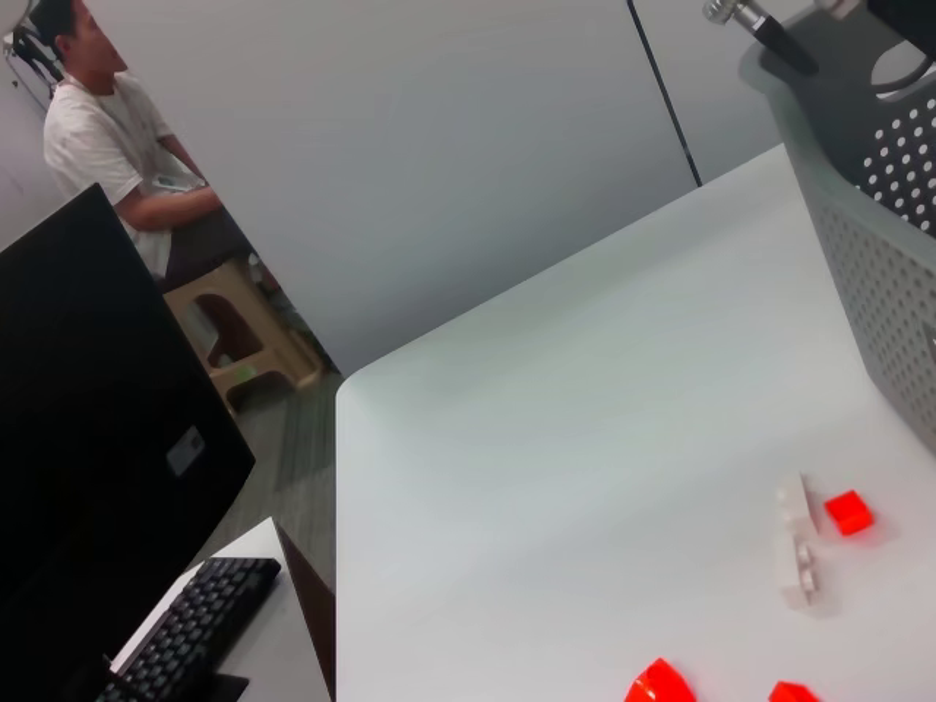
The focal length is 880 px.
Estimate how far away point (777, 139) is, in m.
0.780
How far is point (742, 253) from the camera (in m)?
0.649
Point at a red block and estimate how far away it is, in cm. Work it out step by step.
Pixel: (848, 514)
Edge pixels: (833, 521), (867, 504)
Apparent size = √((867 − 833)² + (521 − 504)²) = 38 px
Real size ≈ 1.7 cm
Distance from the camera = focal length × real size ÷ apparent size = 880 × 1.7 ÷ 38 = 39.4 cm
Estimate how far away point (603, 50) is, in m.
0.730
